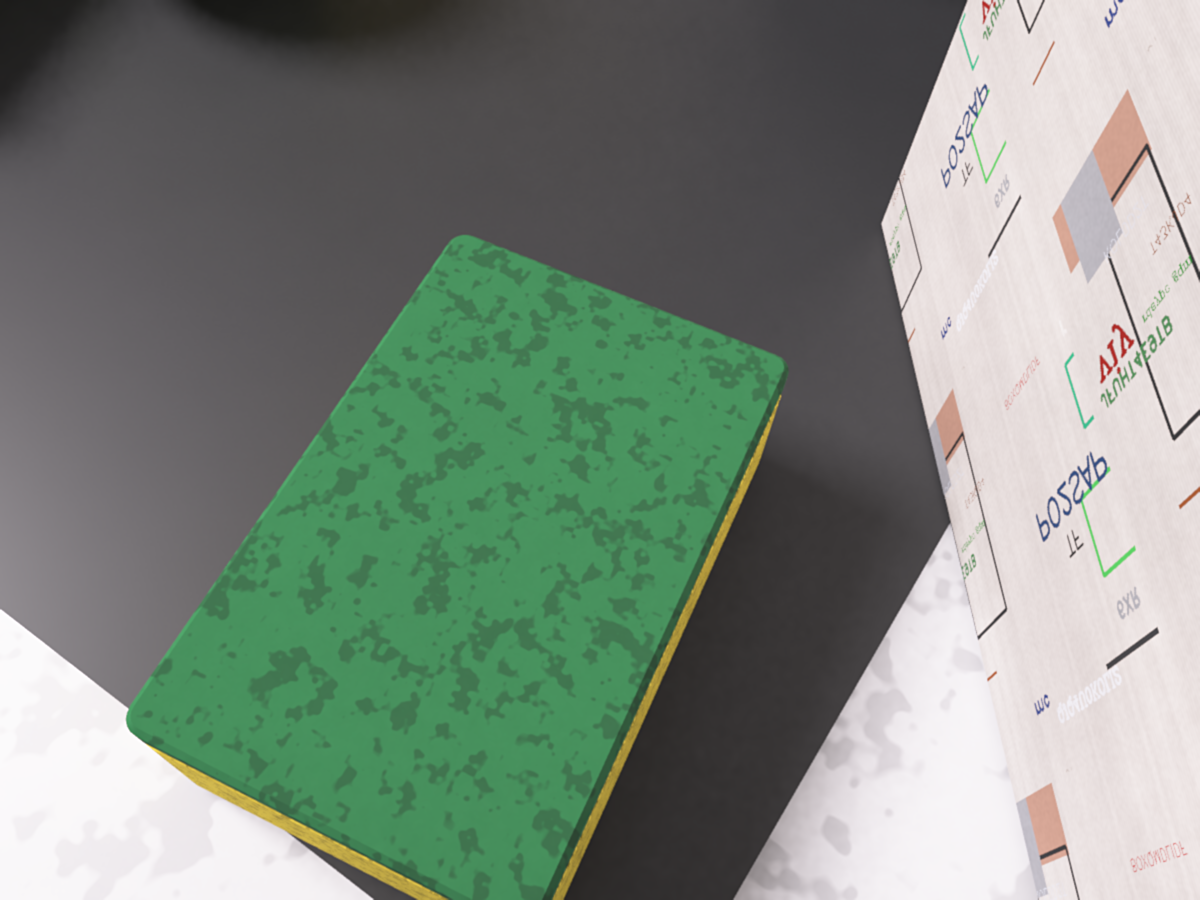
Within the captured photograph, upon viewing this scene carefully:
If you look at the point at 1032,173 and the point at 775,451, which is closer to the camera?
the point at 1032,173

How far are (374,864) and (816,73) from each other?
213mm

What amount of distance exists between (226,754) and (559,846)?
49 millimetres

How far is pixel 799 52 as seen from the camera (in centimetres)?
28.2

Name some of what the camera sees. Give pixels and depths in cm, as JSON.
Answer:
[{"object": "sponge", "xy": [471, 581], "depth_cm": 17.1}]

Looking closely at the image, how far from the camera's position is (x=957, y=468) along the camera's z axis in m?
0.21

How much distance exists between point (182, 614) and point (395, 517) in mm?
55

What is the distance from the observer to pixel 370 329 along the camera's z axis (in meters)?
0.24

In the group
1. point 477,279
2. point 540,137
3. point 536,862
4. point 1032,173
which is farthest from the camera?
point 540,137

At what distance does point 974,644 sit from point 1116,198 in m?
0.09

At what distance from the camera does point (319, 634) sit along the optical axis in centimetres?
16.6

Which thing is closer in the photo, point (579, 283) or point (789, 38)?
point (579, 283)

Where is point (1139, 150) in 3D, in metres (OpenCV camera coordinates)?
(0.071, -0.040, 0.146)

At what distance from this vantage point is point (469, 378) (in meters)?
0.19

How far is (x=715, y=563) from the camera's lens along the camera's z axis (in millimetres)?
212

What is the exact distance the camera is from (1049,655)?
177 millimetres

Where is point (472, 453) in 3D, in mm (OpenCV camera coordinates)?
(-21, 1, 182)

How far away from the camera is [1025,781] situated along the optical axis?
0.19m
